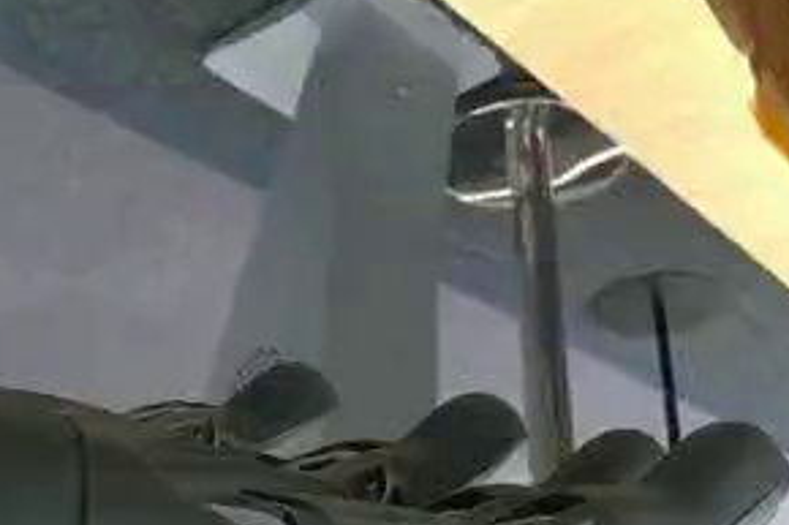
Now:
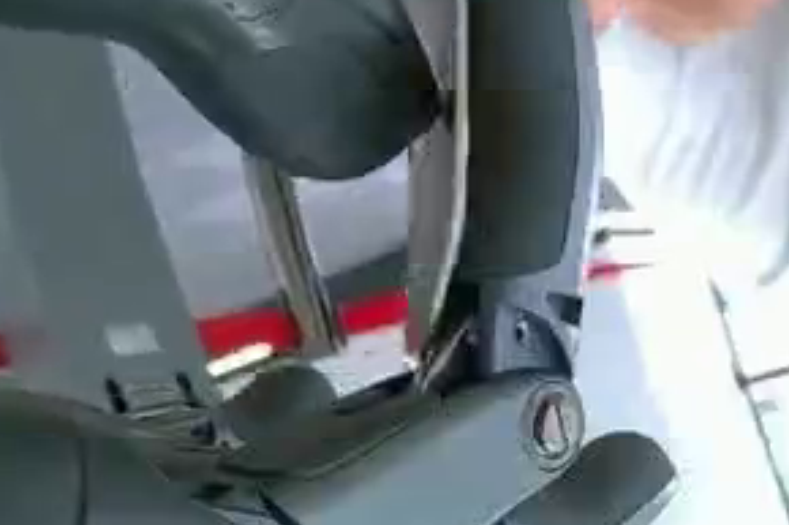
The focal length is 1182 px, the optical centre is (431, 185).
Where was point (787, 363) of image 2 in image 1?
out of view
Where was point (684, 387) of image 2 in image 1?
out of view
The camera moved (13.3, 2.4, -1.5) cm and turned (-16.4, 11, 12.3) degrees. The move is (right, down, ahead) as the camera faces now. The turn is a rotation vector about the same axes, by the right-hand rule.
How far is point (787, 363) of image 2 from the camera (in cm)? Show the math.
Same point in image 1: out of view, so can't triangulate
Depth ≈ 451.7 cm
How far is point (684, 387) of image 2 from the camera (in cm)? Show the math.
Same point in image 1: out of view, so can't triangulate
Depth ≈ 448.2 cm
